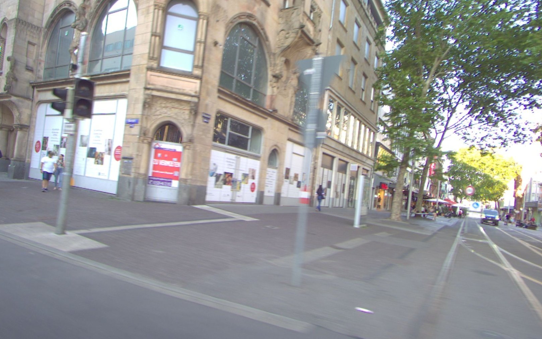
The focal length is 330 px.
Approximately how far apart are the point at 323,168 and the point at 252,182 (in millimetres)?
10150

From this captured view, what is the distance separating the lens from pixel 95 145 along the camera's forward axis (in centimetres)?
1501

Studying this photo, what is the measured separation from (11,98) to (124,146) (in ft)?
31.0

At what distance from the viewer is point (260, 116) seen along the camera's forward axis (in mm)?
17951

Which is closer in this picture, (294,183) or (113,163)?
(113,163)

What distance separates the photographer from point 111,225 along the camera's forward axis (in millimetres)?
8390

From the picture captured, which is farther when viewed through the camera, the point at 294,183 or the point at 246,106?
the point at 294,183

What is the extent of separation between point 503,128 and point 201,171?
26.8 m

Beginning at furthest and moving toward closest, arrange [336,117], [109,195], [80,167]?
[336,117] > [80,167] > [109,195]

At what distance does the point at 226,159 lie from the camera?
1597cm

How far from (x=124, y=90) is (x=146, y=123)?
2.54 metres

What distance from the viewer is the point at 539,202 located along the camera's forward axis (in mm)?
72262

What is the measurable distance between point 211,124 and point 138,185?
12.6 feet

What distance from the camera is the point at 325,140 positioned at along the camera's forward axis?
195 inches

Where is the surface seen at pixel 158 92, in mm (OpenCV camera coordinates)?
(-4354, -2867, 12674)

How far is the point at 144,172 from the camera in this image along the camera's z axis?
1296 cm

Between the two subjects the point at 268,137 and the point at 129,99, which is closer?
the point at 129,99

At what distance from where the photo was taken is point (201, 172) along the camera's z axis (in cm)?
1383

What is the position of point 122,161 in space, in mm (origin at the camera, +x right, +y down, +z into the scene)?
(-5970, -332, 13063)

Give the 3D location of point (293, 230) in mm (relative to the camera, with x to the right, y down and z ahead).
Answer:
(791, 2129, 12065)

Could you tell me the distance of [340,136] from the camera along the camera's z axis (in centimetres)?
2870

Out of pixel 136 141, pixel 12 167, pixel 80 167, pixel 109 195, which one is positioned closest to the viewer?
pixel 136 141

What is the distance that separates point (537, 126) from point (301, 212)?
28665mm
